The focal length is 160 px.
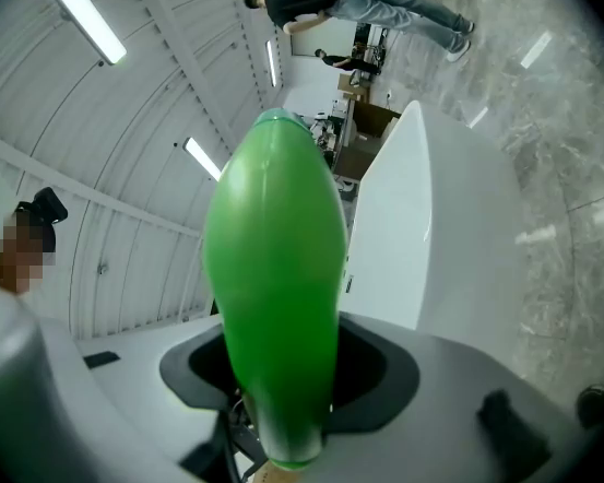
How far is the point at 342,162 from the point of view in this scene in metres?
1.580

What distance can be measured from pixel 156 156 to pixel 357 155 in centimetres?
241.5

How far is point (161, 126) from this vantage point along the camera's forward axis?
136.1 centimetres

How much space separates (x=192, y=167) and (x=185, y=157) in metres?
0.244

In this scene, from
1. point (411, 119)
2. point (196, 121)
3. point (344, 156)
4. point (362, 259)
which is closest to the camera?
point (411, 119)

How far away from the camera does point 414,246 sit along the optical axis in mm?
412

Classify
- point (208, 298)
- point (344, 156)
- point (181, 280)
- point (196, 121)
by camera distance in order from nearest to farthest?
point (344, 156), point (196, 121), point (181, 280), point (208, 298)

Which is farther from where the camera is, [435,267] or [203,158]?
[203,158]

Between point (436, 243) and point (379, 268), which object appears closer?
point (436, 243)

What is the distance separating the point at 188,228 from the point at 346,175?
98.26 inches

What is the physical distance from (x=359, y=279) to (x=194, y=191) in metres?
2.922

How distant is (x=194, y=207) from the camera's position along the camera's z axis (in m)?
2.589

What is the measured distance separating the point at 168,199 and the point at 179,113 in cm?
126.5

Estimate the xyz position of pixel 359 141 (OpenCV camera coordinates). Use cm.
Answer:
(62.2, -103.3, 151.7)

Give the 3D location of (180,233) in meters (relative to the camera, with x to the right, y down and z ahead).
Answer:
(-2.061, -0.114, 2.395)

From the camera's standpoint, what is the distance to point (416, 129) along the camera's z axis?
445mm

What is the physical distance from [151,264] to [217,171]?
6.082 ft

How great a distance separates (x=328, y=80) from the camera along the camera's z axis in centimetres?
346.7

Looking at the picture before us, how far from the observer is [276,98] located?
4016mm

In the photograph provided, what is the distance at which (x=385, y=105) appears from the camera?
7.622 ft

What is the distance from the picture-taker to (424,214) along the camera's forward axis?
1.271 ft

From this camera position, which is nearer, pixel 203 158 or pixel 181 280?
pixel 203 158

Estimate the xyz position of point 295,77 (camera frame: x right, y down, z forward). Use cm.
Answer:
(-9.5, -469.8, 345.9)
